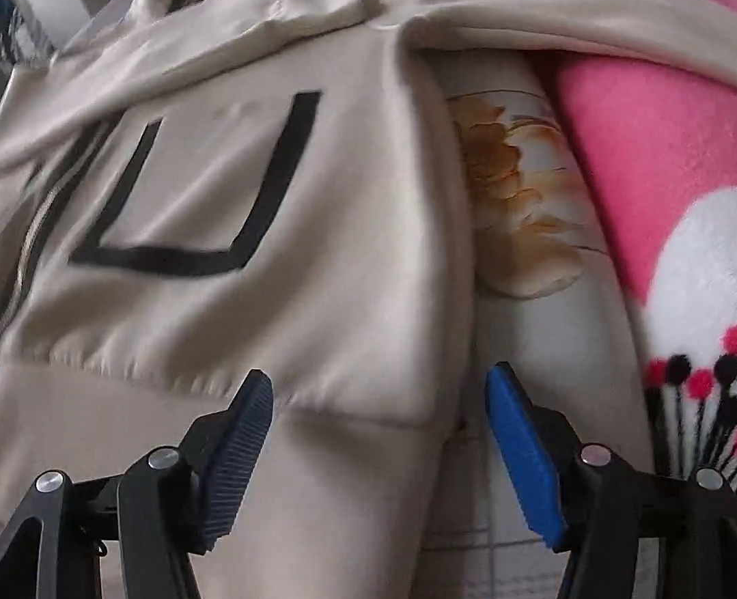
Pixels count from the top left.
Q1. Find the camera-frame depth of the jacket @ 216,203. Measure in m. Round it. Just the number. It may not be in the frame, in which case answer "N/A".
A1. 0.19

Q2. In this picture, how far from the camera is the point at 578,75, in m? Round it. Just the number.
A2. 0.19

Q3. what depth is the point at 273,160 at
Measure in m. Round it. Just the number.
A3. 0.19

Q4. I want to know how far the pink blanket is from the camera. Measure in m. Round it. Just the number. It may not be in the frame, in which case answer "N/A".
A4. 0.12

